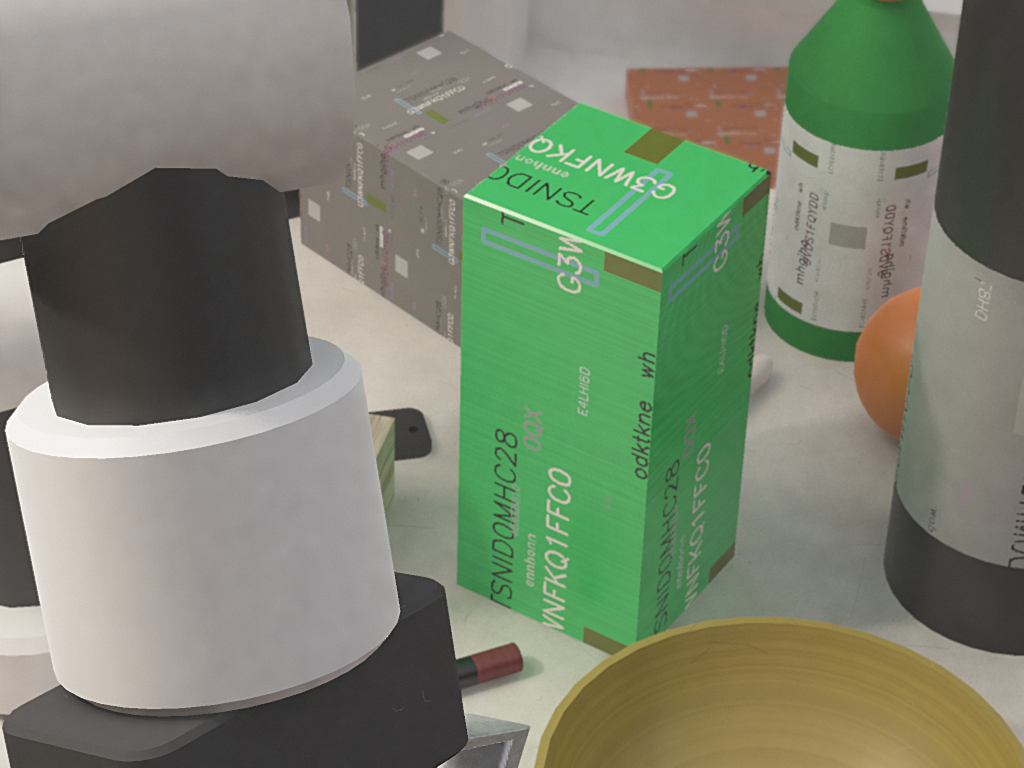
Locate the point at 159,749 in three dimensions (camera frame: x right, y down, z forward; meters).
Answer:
(-0.067, 0.070, 0.523)

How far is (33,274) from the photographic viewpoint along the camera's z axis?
530 millimetres

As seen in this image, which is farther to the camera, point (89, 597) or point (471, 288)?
point (471, 288)

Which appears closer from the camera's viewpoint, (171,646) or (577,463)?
(171,646)

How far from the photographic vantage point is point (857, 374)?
3.397ft

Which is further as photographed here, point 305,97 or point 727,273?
point 727,273

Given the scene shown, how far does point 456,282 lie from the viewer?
107.4 cm

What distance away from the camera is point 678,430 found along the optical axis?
2.967 feet

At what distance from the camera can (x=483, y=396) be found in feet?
3.02

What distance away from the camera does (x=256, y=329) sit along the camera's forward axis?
0.53m

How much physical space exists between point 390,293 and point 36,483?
58.4 cm

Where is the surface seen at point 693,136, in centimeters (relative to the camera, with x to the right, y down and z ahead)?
(17.0, -23.2, 257.8)

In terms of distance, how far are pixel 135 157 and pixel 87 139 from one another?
11 mm

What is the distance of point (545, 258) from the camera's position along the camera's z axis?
2.859ft

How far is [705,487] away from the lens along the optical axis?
944 millimetres

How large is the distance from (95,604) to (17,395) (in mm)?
331

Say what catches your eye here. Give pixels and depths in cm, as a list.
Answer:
- box (606, 374): 88.3 cm
